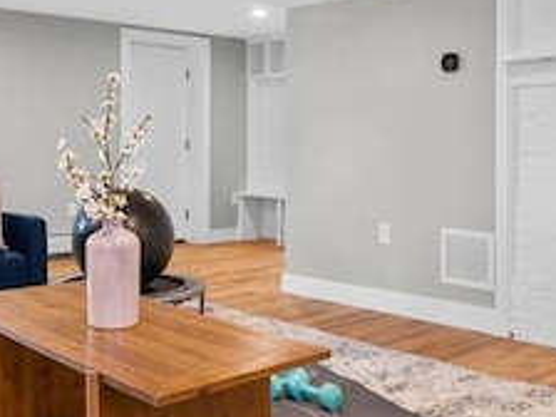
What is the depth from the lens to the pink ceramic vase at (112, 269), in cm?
225.6
